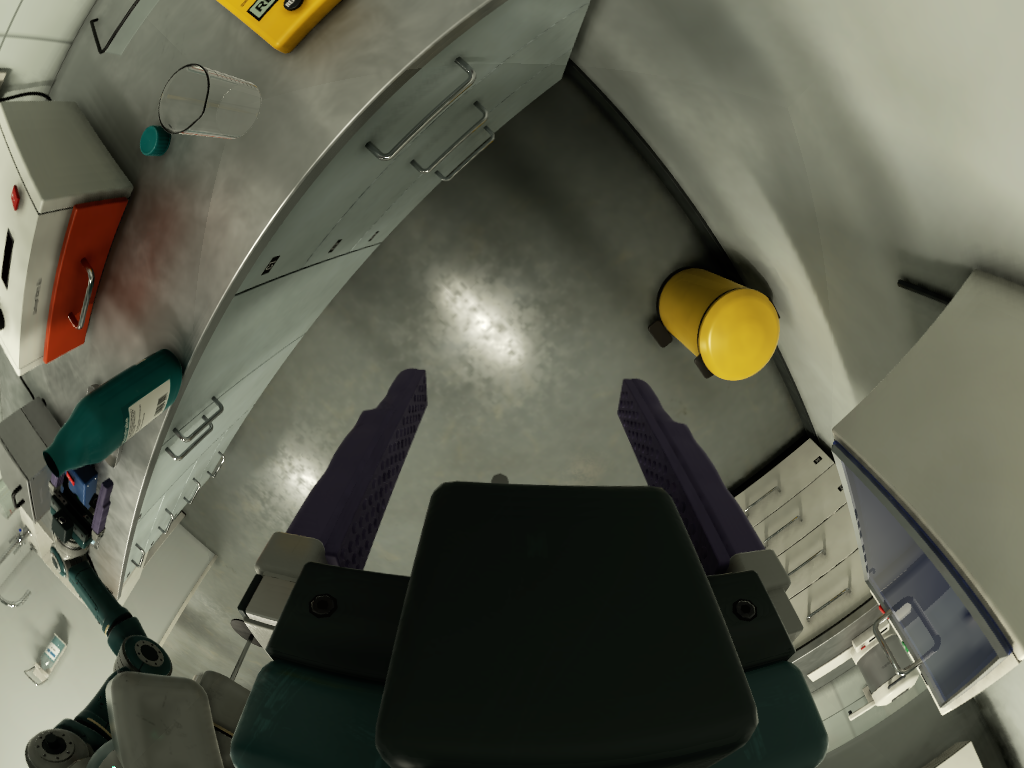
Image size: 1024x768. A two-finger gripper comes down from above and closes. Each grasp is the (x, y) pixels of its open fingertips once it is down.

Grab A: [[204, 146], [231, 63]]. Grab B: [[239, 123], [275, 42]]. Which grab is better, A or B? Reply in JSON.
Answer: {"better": "A", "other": "misses"}

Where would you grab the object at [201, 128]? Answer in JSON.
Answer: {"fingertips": [[206, 143], [234, 68]]}

